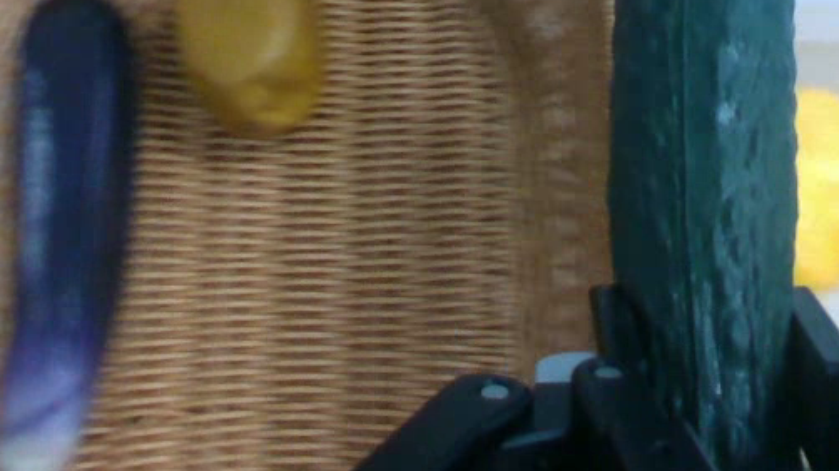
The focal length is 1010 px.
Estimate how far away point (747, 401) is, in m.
0.149
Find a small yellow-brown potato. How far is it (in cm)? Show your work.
Pixel: (253, 19)
Endpoints: (174, 35), (317, 11)
Apparent span = sqrt((317 - 174)^2 + (35 - 11)^2) = 145 px
Physical span ≈ 5.2 cm
Depth = focal length * physical span / apparent span = 1010 * 5.2 / 145 = 36.2 cm
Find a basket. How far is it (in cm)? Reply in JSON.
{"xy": [420, 259], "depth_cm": 39.1}
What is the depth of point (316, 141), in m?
0.408
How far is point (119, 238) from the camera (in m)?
0.375
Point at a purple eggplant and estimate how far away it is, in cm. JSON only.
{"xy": [67, 246], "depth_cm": 36.1}
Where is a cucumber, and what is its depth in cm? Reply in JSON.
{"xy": [702, 96], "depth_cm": 15.3}
